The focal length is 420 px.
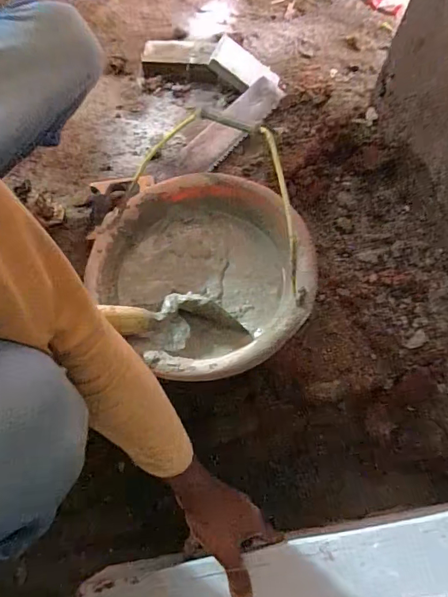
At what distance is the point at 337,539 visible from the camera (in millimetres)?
522

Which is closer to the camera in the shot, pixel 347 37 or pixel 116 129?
pixel 116 129

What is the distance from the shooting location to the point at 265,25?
1.016m

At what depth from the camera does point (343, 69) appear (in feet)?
3.118

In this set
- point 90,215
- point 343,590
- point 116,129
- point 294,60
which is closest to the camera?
point 343,590

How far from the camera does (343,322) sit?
27.66 inches

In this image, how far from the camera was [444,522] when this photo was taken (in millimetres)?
537

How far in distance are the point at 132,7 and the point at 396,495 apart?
47.96 inches

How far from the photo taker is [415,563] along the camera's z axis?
0.507 meters

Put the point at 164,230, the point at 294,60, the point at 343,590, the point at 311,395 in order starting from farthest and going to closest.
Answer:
1. the point at 294,60
2. the point at 311,395
3. the point at 164,230
4. the point at 343,590

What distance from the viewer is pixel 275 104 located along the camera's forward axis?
2.860 feet

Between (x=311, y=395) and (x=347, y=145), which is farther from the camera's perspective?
(x=347, y=145)

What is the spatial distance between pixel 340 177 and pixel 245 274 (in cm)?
35.9

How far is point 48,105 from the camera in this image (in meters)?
0.479

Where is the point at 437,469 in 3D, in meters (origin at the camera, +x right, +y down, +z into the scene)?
(0.332, 0.266, 0.687)

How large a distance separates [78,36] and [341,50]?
29.15 inches

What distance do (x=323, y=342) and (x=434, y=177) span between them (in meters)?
0.332

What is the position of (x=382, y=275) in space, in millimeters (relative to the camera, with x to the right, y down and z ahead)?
(267, -41, 724)

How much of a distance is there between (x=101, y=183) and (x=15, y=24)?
0.326 metres

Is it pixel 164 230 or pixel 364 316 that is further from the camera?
pixel 364 316

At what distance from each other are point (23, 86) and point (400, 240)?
62.5 cm

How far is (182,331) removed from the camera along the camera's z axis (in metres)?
0.539

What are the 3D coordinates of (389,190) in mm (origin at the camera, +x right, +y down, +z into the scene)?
(303, -200, 778)
